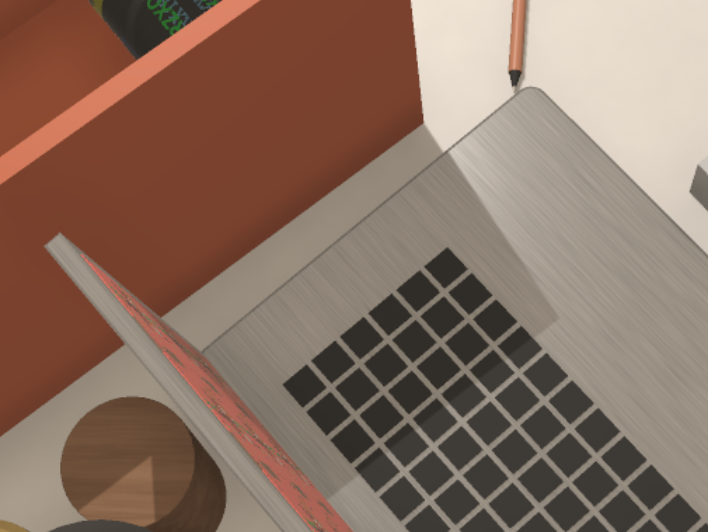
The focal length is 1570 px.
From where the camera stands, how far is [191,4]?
81.1 centimetres

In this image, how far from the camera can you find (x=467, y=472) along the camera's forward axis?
775 millimetres

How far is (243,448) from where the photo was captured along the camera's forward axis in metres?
0.582

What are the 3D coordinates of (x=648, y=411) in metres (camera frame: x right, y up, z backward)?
(0.146, -0.072, -0.778)

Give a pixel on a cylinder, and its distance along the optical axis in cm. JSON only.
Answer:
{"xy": [143, 472], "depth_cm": 71.2}

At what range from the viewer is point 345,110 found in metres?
0.774

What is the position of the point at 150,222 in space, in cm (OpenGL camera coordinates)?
(-9.4, 2.0, -73.2)

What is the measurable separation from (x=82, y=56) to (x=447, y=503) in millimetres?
324

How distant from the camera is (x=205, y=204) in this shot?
755 millimetres

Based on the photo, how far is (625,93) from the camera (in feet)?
2.785

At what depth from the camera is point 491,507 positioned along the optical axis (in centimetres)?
76.9

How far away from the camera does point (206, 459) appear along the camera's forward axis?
74.9 centimetres

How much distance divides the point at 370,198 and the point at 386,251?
0.038 m
